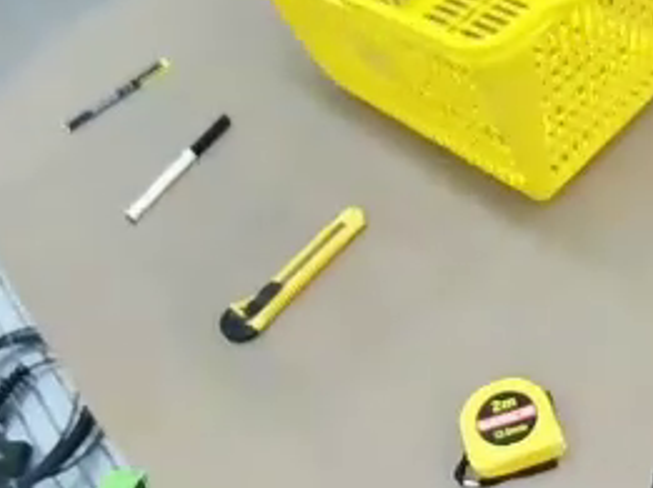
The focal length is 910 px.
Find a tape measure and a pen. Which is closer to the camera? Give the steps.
Tape measure: at (509, 424), depth ~ 54.7 cm
Pen: at (193, 153), depth ~ 84.6 cm
Depths: 54.7 < 84.6
Answer: tape measure
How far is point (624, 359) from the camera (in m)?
0.57
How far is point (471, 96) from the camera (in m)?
0.59
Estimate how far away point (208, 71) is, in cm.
93.4
